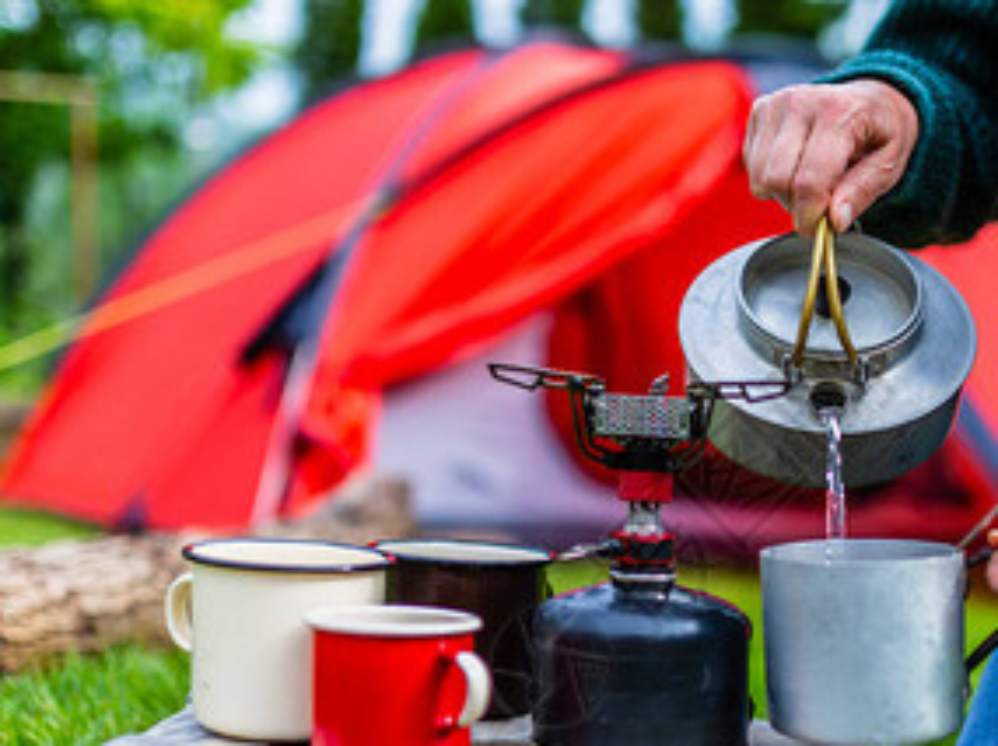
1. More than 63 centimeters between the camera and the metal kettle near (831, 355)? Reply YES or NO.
YES
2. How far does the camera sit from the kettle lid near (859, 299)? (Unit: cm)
117.3 centimeters
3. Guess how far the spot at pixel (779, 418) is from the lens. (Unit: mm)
1132 millimeters
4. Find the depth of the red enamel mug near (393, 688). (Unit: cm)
102.1 centimeters
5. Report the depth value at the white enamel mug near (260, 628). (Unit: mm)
1078 millimeters
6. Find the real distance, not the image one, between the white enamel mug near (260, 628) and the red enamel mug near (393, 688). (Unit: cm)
9.3 centimeters
